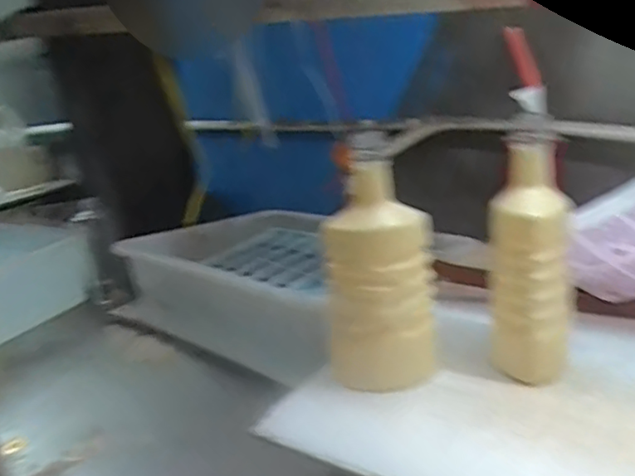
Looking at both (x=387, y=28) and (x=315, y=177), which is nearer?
(x=387, y=28)

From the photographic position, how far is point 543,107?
857 millimetres

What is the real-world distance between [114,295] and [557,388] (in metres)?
0.827

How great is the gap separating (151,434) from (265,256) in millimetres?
359

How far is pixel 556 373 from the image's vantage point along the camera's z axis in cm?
58.6

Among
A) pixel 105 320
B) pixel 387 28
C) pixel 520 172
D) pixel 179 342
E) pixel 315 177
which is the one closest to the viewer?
pixel 520 172

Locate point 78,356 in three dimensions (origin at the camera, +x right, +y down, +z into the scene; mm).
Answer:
(-399, 197, 989)

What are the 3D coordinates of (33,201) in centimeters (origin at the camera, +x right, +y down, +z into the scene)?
(-62.9, -8.2, 131.4)

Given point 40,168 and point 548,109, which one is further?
point 40,168

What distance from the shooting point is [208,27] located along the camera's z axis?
3.502 feet

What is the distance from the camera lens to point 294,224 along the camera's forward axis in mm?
1168

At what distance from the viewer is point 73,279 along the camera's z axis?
3.482 feet

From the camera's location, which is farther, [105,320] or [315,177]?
[315,177]

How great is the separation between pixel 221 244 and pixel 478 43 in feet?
1.854

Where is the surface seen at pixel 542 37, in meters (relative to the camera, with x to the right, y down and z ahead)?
(0.336, -0.299, 0.886)

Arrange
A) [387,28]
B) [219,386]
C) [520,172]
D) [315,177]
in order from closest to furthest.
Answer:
[520,172] < [219,386] < [387,28] < [315,177]

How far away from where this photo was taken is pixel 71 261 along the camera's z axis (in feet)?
3.391

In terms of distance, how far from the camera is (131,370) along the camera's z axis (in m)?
0.908

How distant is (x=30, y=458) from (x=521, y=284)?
619mm

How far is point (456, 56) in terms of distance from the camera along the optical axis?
1021 millimetres

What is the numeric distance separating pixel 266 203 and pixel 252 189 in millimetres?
61

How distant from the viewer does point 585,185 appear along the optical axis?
0.871 meters

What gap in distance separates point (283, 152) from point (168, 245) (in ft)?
1.101
